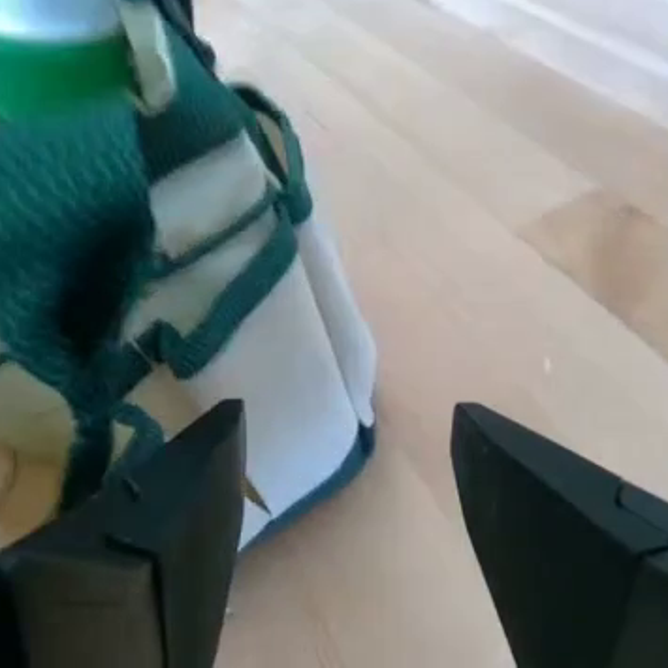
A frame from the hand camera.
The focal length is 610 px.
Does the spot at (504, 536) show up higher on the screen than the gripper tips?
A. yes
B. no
B
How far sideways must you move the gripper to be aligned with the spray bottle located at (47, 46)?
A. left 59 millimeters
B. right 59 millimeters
A
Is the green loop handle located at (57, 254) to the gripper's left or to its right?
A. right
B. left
B
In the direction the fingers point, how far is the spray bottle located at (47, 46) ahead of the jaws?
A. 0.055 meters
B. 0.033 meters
B
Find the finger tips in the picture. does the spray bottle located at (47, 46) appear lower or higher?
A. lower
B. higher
B
